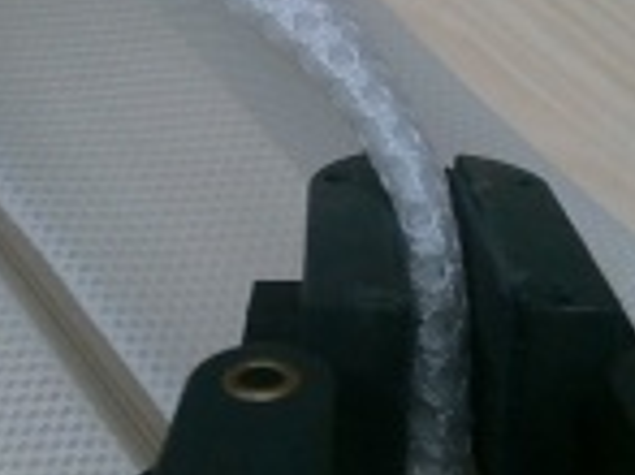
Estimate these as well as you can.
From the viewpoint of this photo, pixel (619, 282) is 0.245 metres away.
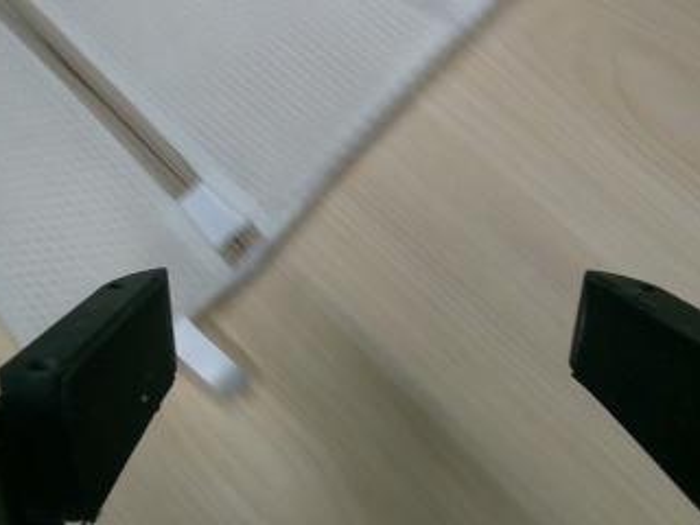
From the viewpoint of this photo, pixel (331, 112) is 0.178 metres away.
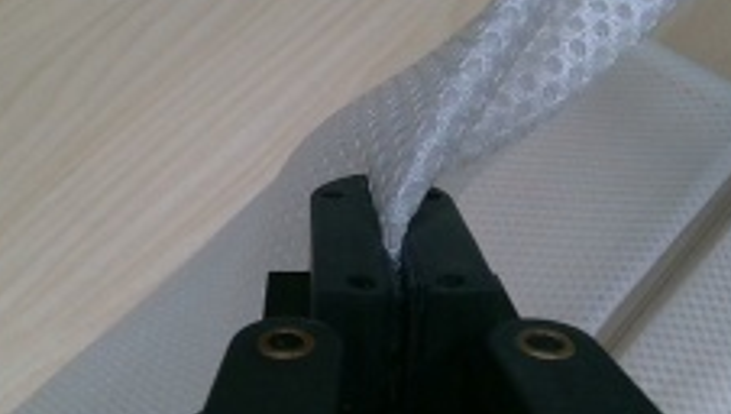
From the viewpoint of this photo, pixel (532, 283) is 0.258 metres away.
